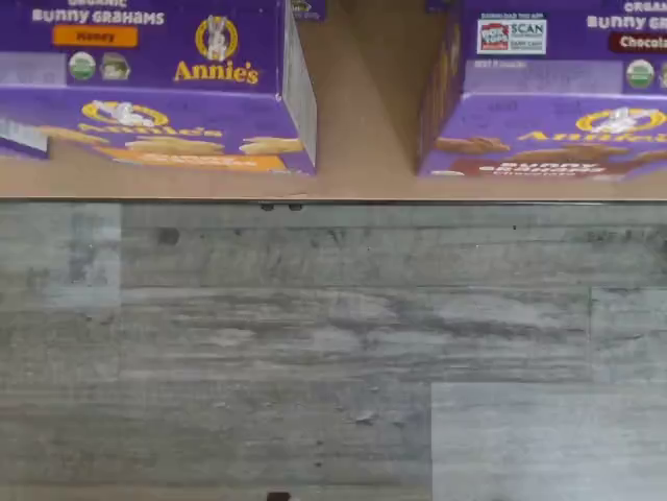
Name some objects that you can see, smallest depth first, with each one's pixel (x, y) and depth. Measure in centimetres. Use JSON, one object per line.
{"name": "purple cracker box", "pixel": [530, 89], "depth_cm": 23.0}
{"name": "purple cracker box", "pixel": [221, 85], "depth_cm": 23.4}

